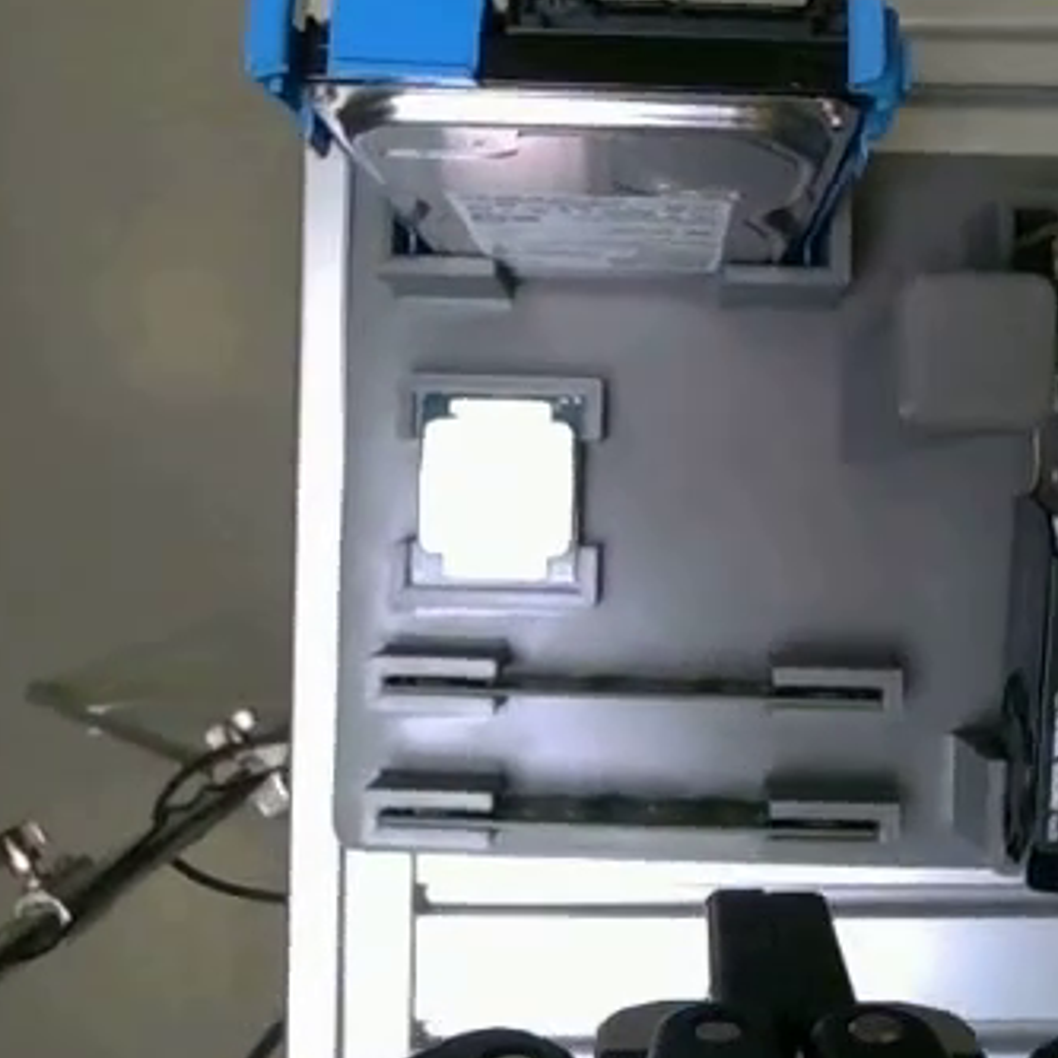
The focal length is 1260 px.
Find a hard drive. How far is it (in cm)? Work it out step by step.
Pixel: (554, 128)
Edge pixels: (297, 111), (868, 143)
Span in pixels = √((868 - 297)² + (143 - 111)²) = 572 px
Real span ≈ 10.8 cm
Depth = focal length · real span / span in pixels = 1260 · 10.8 / 572 = 23.8 cm
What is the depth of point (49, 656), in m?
1.212
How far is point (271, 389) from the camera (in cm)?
122.2
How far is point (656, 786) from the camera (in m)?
0.354
